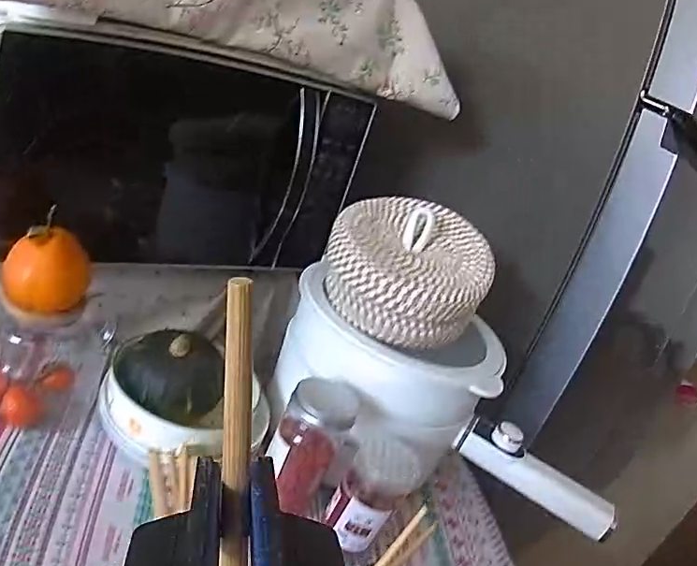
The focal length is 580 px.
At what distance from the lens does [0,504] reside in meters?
0.393

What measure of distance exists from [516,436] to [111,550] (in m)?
0.416

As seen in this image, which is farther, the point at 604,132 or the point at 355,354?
the point at 604,132

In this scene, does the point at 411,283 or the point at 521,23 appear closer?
the point at 411,283

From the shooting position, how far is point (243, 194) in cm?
65.5

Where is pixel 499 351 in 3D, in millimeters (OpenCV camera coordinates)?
(166, 71, 614)

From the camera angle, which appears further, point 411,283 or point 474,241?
point 474,241

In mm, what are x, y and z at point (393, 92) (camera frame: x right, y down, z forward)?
(59, -227, 664)

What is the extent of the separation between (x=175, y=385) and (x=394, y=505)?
225 millimetres

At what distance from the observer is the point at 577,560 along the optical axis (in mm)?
1122

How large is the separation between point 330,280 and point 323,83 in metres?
0.249

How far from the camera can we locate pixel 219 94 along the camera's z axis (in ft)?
1.869

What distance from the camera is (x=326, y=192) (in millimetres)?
714

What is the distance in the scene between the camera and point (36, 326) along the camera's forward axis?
1.505ft

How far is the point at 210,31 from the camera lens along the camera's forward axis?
516mm

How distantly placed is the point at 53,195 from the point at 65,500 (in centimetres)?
29.7

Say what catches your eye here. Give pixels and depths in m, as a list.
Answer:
- grey fridge (566, 96): 0.688 m
- microwave door (146, 154): 0.557 m

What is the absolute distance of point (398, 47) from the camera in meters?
0.644
